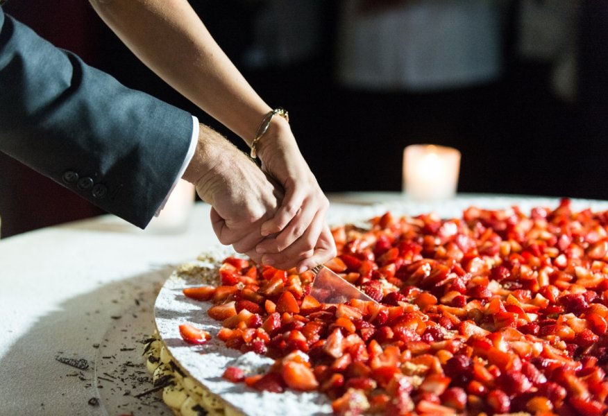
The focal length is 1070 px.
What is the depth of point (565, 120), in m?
1.953
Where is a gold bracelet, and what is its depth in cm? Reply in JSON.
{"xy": [266, 127], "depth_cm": 98.1}
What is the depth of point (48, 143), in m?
0.843
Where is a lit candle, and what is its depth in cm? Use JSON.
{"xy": [430, 172], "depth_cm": 140.9}
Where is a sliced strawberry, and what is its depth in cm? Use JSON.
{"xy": [298, 376], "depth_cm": 83.2}
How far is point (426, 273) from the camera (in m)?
1.060
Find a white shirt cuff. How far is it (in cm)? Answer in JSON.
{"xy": [185, 161], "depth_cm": 88.3}
